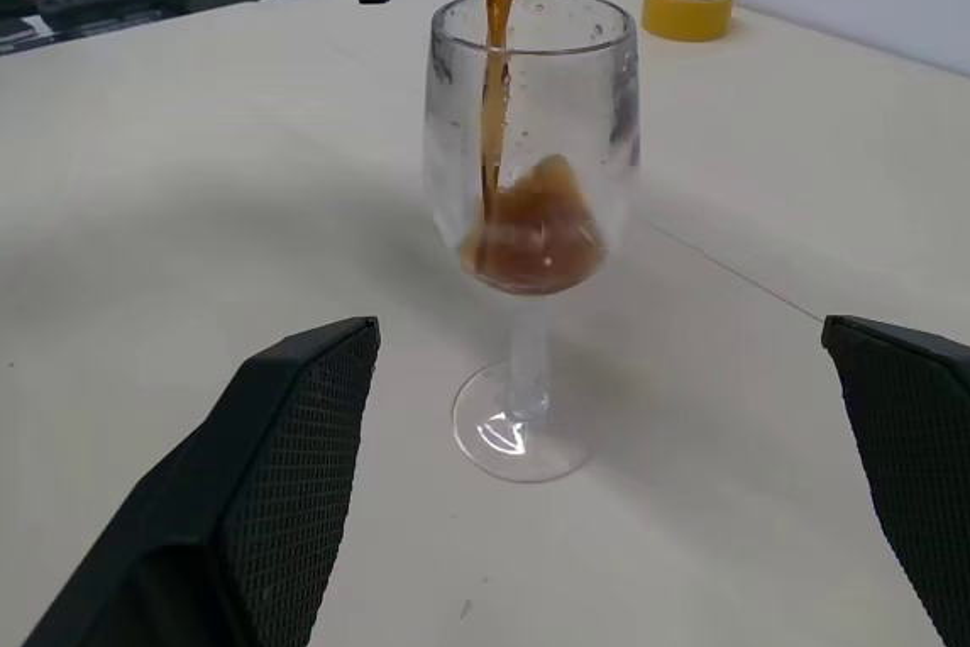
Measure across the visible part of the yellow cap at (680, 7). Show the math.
Actual span ≈ 8.5 cm
Endpoints: (645, 3), (731, 13)
Apparent span = √((731 - 645)² + (13 - 3)²) = 87 px
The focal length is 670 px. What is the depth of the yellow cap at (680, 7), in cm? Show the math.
Depth = focal length · actual span / apparent span = 670 · 8.5 / 87 = 65.5 cm
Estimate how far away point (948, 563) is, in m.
0.072
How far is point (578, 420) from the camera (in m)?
0.302
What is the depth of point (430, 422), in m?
0.301
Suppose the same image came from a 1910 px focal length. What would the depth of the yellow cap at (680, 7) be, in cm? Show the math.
Depth = focal length · actual span / apparent span = 1910 · 8.5 / 87 = 186.6 cm
